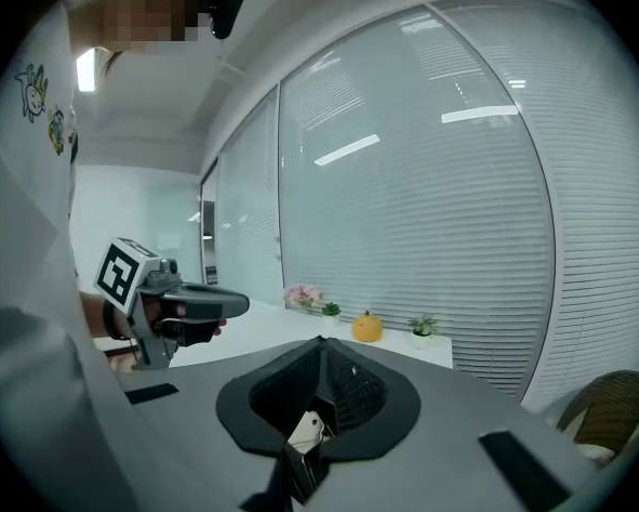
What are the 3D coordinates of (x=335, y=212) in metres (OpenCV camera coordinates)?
(0.065, -0.173, 0.637)

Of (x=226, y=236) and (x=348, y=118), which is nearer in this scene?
(x=348, y=118)

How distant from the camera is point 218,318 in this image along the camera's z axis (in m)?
0.165

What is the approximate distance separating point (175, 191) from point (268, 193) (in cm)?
221.4

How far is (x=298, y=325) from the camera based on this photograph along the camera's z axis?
2.024 feet

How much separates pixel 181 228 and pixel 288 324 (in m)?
2.458

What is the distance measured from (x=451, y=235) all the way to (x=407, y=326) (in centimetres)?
31.0

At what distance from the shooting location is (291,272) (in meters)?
0.819

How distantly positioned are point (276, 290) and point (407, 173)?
2.704ft

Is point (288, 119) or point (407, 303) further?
point (288, 119)

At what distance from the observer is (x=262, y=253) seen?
982 millimetres

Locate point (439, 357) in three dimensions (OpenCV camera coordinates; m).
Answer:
(0.296, 0.248, 0.306)

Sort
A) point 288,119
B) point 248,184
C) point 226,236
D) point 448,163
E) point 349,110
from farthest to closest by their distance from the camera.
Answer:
point 226,236 → point 248,184 → point 288,119 → point 349,110 → point 448,163

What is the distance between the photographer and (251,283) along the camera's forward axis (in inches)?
42.98

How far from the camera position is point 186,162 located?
2.003 metres

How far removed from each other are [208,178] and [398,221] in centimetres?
283.1

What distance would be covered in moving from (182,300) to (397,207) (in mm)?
561

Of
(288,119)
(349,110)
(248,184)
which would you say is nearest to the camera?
(349,110)

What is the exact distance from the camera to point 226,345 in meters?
0.460

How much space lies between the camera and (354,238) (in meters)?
0.591

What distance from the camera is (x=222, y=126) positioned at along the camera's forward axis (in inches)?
64.63

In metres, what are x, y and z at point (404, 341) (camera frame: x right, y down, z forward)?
(0.250, 0.249, 0.412)
